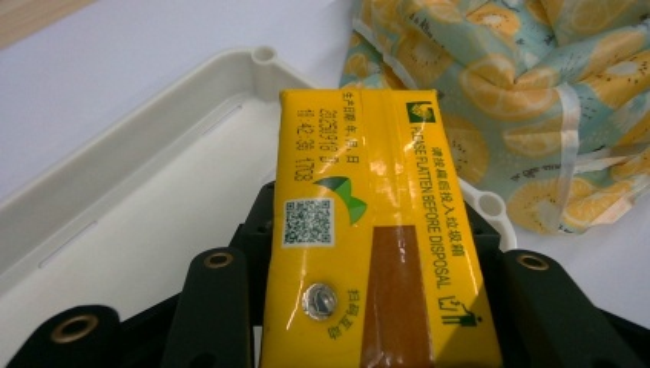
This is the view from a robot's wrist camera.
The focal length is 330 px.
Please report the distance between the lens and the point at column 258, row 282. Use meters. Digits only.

0.078

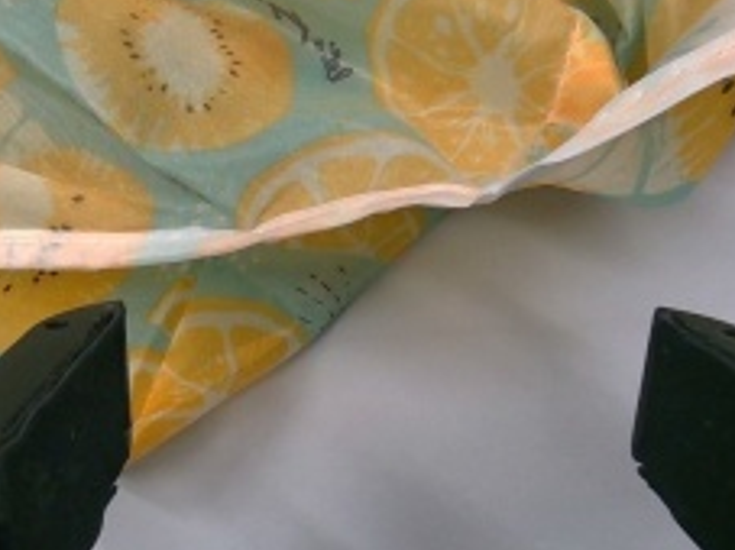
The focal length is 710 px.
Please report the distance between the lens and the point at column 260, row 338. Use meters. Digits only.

0.138

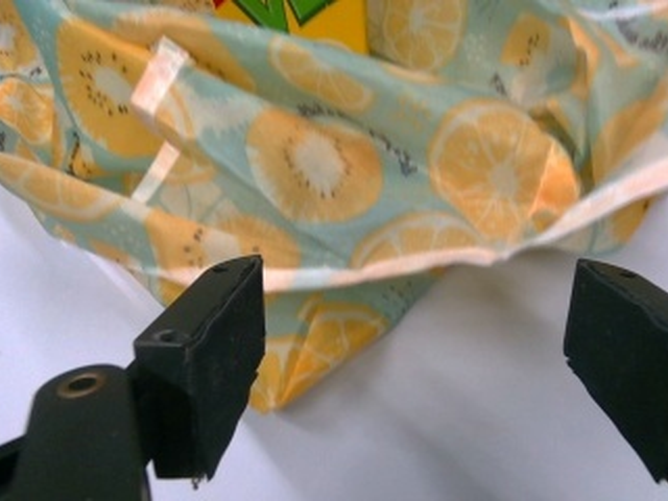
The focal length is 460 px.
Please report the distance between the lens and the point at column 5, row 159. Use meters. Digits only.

0.143

